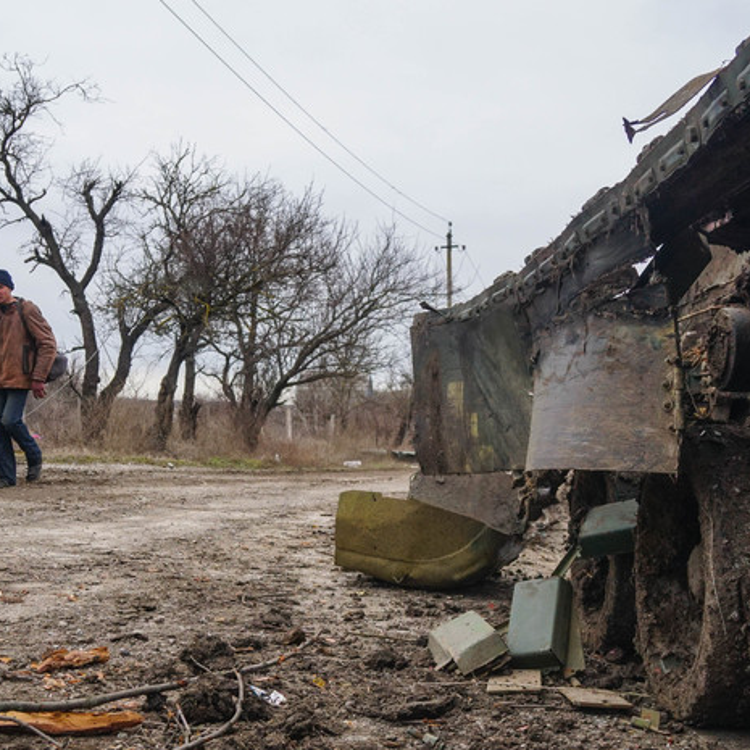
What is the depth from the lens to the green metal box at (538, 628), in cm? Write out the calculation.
Opposite edges: (538, 578), (538, 668)
Physical span parallel to the image plane ≈ 32.9 cm
Span in pixels = 668 − 578 = 90 px
Focal length ≈ 880 px
Distance = focal length × physical span ÷ span in pixels = 880 × 32.9 ÷ 90 = 321.7 cm
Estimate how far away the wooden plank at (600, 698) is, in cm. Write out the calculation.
Opposite edges: (562, 696), (633, 704)
Physical span parallel to the image plane ≈ 22.3 cm
Span in pixels = √((633 − 562)² + (704 − 696)²) = 71 px
Distance = focal length × physical span ÷ span in pixels = 880 × 22.3 ÷ 71 = 276.4 cm
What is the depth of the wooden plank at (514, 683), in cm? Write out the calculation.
Opposite edges: (486, 683), (542, 680)
Physical span parallel to the image plane ≈ 18.9 cm
Span in pixels = √((542 − 486)² + (683 − 680)²) = 56 px
Distance = focal length × physical span ÷ span in pixels = 880 × 18.9 ÷ 56 = 297.0 cm
